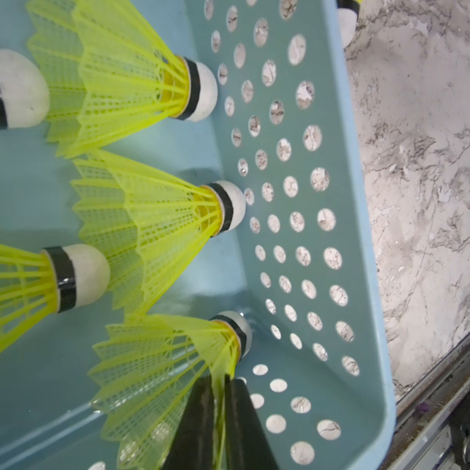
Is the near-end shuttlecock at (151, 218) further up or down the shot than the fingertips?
The near-end shuttlecock at (151, 218) is further up in the shot.
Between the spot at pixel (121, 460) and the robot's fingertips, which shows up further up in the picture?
The robot's fingertips are further up in the picture.
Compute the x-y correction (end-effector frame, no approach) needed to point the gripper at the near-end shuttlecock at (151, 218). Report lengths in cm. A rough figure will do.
3 cm to the left and 4 cm up should do it.
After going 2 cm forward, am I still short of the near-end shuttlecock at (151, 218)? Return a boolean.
true
